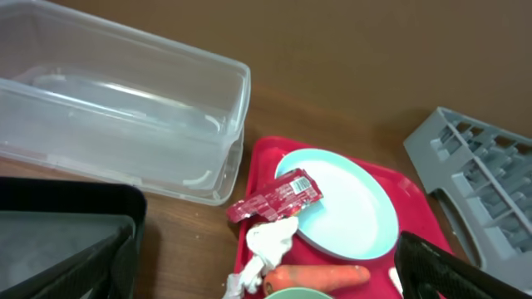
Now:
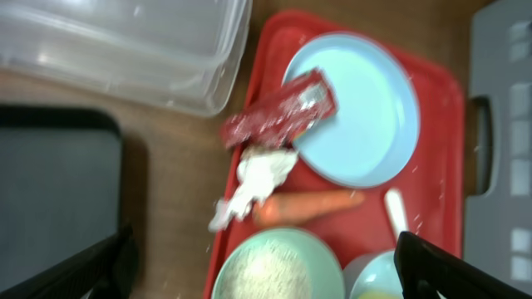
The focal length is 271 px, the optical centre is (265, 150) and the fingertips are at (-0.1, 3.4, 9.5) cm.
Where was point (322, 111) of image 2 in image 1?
[311, 196]
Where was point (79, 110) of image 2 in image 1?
[112, 186]
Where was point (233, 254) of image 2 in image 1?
out of view
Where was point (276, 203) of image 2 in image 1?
[286, 269]
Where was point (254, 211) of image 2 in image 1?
[265, 282]
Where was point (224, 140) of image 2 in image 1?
[231, 217]
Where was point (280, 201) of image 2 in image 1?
[290, 268]
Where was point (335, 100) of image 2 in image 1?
[319, 189]
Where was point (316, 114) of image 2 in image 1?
[306, 197]
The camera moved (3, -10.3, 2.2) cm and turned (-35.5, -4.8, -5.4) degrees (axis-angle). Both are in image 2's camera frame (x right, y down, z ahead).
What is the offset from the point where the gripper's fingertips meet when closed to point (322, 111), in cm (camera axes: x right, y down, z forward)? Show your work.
Same point in image 1: (311, 196)
Lens distortion: small
With the camera's turn undone = (311, 196) rotated by (35.5, 4.8, 5.4) degrees = (344, 24)
Parallax in y = 24 − 111 = -87 px
Pixels from centre = 24 − 150 = -126 px
Depth = (focal length × move down − pixels from centre × move ahead) / parallax = (271 × (-10.3) − (-126) × 2.2) / (-87) = (-2791.3 − (-277.2)) / (-87) = -2514.1 / (-87) = 28.9 cm
Right of the camera = (x − centre x) × depth / focal length = (322 − 265) × 28.9 / 271 = 6.1 cm
Down from the camera = (y − centre y) × depth / focal length = (111 − 150) × 28.9 / 271 = -4.2 cm
Offset = (right, down, depth) − fingertips = (6.1, -4.2, 28.9) − (-0.1, 3.4, 9.5) = (6.2, -7.6, 19.4) cm
Between the fingers? no
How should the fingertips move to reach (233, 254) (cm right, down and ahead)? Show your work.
Same point in image 1: out of view, so can't triangulate
Estimated depth ≈ 22.9 cm
Right of the camera = (x − centre x) × depth / focal length = (233 − 265) × 22.9 / 271 = -2.7 cm
Down from the camera = (y − centre y) × depth / focal length = (254 − 150) × 22.9 / 271 = 8.8 cm
Offset = (right, down, depth) − fingertips = (-2.7, 8.8, 22.9) − (-0.1, 3.4, 9.5) = (-2.6, 5.4, 13.4) cm
Between the fingers? no
